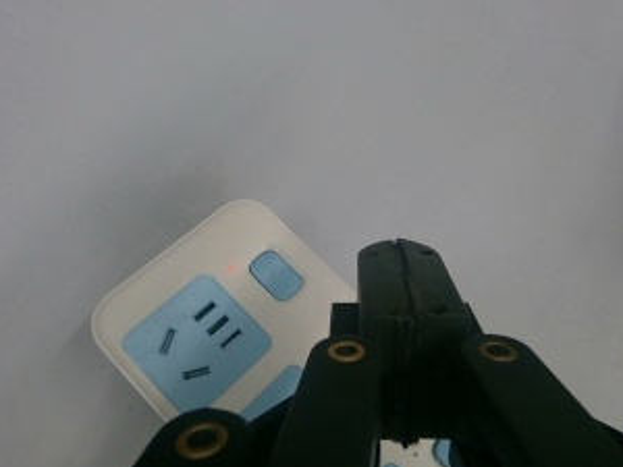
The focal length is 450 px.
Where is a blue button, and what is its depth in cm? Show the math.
Location: (277, 275)
Edges: (258, 256), (294, 293)
Span in pixels = sqrt((294 - 258)**2 + (293 - 256)**2) = 52 px
Physical span ~ 1.8 cm
Distance = focal length * physical span / span in pixels = 450 * 1.8 / 52 = 15.6 cm
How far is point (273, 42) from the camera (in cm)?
23.1
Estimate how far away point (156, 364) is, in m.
0.137
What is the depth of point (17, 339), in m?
0.159
